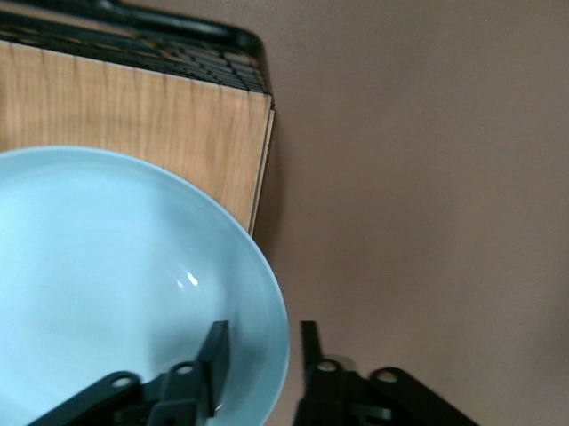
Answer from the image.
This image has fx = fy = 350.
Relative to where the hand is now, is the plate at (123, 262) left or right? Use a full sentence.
The plate at (123, 262) lies to the gripper's left.

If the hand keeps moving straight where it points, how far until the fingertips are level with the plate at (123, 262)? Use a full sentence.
The approach-axis offset between the TCP and the plate at (123, 262) is 0.009 m.

